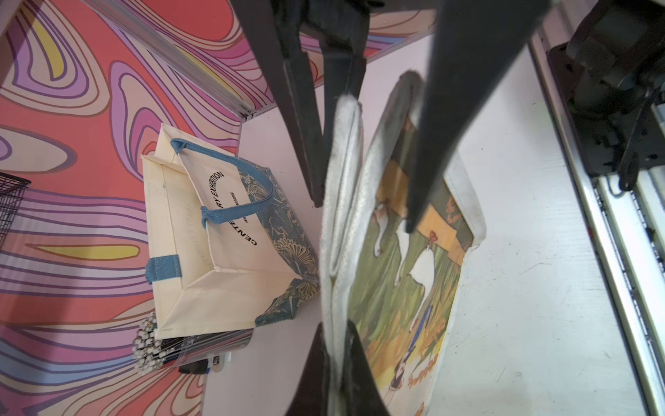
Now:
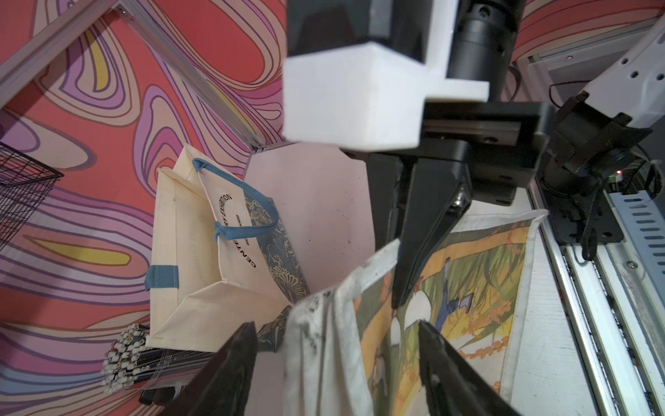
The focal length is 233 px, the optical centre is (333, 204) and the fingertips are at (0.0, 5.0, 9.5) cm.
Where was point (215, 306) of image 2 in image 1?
[219, 291]
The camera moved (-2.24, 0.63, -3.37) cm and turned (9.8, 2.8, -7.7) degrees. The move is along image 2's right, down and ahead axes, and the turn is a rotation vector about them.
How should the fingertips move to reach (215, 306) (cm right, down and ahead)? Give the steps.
Same point in image 1: (219, 291)
Lens distortion: small
Corrected for the turn = (219, 291) rotated by (-9.8, -2.8, 7.7) degrees = (180, 324)
Parallax in x = 180 - 215 = -35 px
Pixels from centre = 180 - 333 = -153 px
Depth = (focal length * move right - pixels from centre * move ahead) / parallax = (233 * (-2.24) - (-153) * (-3.37)) / (-35) = (-521.92 - 515.61) / (-35) = -1037.53 / (-35) = 29.6 cm
Right of the camera ≈ -15.0 cm
Down from the camera ≈ 12.2 cm
From the fingertips = (right, down, depth) - fingertips = (-15.0, 12.2, 29.6) - (0.0, 5.0, 9.5) = (-15.0, 7.2, 20.1) cm
Between the fingers? no
